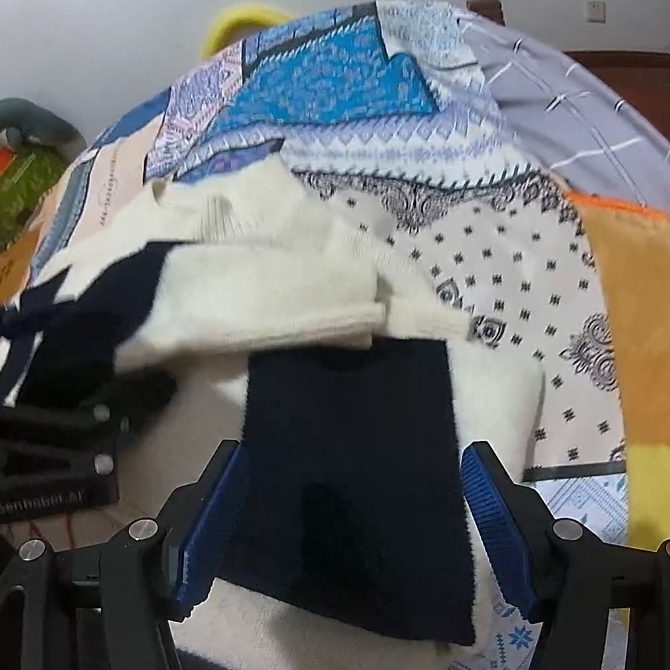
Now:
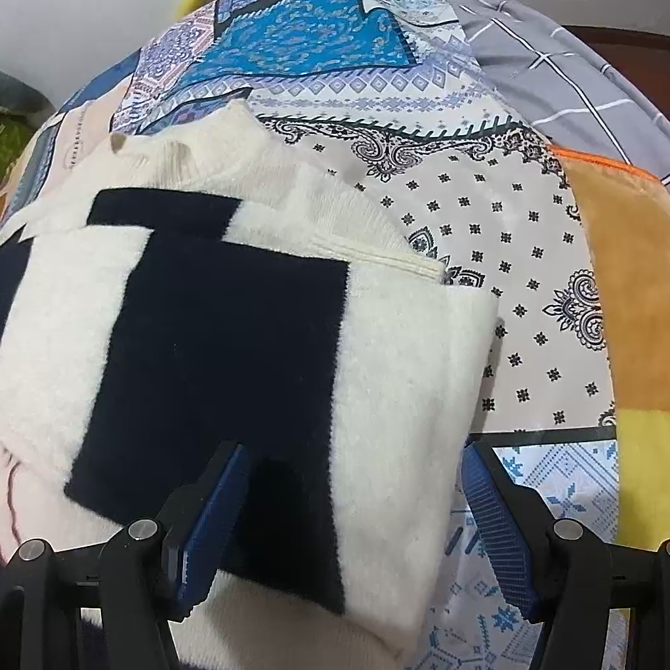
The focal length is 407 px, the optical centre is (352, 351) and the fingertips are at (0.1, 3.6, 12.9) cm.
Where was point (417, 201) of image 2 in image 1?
[444, 253]
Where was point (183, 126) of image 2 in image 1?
[222, 178]
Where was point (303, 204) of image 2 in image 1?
[338, 259]
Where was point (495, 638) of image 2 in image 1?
[511, 655]
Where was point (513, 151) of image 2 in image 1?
[532, 201]
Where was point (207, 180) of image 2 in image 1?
[249, 236]
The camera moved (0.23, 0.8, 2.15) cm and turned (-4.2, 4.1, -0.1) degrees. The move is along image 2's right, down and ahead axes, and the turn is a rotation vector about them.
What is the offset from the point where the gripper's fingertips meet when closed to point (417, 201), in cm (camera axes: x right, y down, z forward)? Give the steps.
In image 1: (444, 253)
Lens distortion: too large to triangulate
Estimated depth ≈ 22.7 cm
Right of the camera ≈ 3.9 cm
Down from the camera ≈ -8.9 cm
From the fingertips = (right, down, depth) − fingertips = (3.9, -8.9, 22.7) − (0.1, 3.6, 12.9) = (3.8, -12.5, 9.8) cm
Is that point where the fingertips would close? no
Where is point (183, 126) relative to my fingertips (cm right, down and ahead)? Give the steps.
In image 1: (222, 178)
Lens distortion: too large to triangulate
Estimated depth ≈ 23.6 cm
Right of the camera ≈ -11.9 cm
Down from the camera ≈ -15.9 cm
From the fingertips = (right, down, depth) − fingertips = (-11.9, -15.9, 23.6) − (0.1, 3.6, 12.9) = (-12.0, -19.5, 10.7) cm
Is that point where the fingertips would close? no
